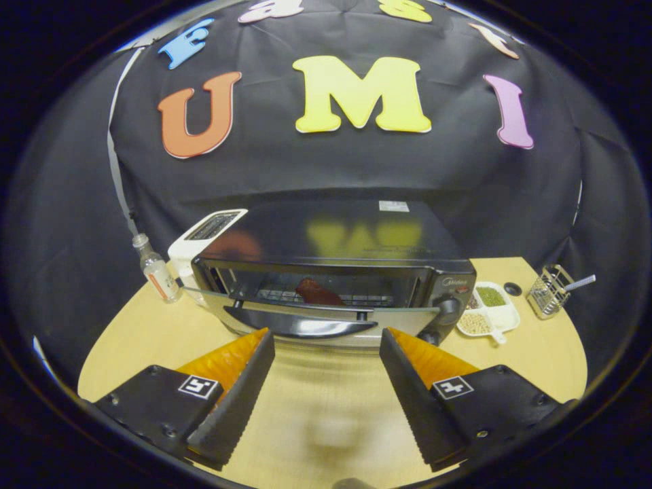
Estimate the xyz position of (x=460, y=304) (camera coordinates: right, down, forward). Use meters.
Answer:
(0.147, 0.075, 0.197)

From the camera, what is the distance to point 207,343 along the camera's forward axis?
313 millimetres

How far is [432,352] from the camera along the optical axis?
0.326 feet

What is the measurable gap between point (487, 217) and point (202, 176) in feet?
2.997

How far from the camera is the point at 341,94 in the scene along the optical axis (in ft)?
1.472

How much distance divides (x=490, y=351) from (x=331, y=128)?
66.9cm

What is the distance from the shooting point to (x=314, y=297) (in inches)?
13.23

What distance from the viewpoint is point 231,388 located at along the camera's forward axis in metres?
0.069

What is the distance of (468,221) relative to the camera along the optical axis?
1.827ft

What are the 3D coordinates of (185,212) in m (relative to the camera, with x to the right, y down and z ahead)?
(-0.490, -0.131, 0.642)

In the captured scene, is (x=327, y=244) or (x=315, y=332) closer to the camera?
(x=315, y=332)

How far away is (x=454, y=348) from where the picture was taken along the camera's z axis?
10.57 inches

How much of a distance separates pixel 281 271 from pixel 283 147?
473 mm

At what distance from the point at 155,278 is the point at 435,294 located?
52.7 cm

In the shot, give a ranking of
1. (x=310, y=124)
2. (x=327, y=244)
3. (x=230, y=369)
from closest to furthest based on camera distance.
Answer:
(x=230, y=369), (x=327, y=244), (x=310, y=124)

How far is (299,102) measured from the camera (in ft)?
1.550

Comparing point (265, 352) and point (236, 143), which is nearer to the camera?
point (265, 352)

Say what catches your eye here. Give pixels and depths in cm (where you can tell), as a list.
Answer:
- toaster oven (331, 272): 20.7 cm
- knob (448, 305): 19.6 cm
- white sticker (393, 206)
- wooden table (324, 407): 20.6 cm
- white toaster (203, 239)
- door handle (301, 329): 19.5 cm
